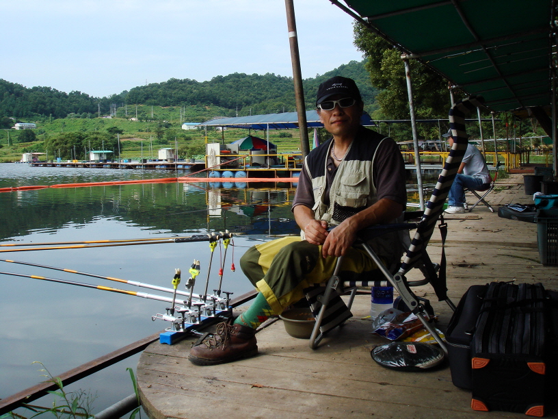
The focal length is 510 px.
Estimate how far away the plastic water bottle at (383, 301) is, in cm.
287.1
